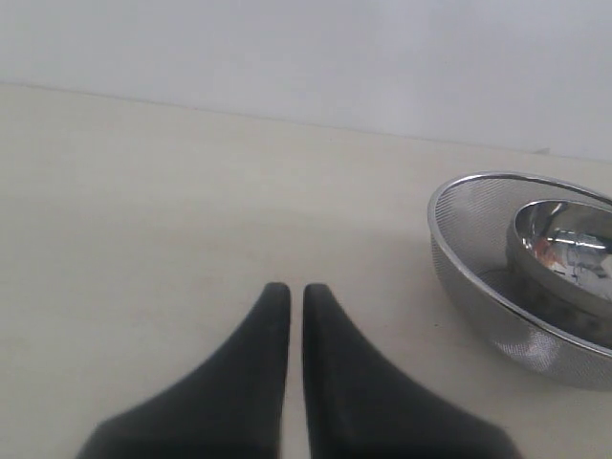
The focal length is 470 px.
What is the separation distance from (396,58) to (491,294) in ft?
1.27

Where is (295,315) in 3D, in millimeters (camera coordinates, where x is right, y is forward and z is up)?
(-2, 100, -23)

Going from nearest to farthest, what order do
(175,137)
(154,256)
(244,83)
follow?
(154,256)
(175,137)
(244,83)

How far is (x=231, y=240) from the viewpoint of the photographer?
40.9 cm

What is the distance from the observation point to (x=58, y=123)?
0.55m

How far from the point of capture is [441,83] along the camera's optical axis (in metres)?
0.60

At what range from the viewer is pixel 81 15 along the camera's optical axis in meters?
0.59

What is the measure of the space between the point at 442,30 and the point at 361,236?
0.29 m

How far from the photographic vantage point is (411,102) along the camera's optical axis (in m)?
0.62

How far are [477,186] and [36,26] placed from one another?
1.856ft

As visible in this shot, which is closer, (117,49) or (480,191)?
(480,191)

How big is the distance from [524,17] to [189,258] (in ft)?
1.53

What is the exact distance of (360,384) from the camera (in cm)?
6.7

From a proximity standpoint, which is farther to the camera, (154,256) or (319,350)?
(154,256)

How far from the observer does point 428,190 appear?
0.52m

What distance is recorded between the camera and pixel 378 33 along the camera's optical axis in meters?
0.57

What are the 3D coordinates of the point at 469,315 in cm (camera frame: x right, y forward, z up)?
(11.0, 31.6, -7.1)

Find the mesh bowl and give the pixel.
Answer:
[478, 277]
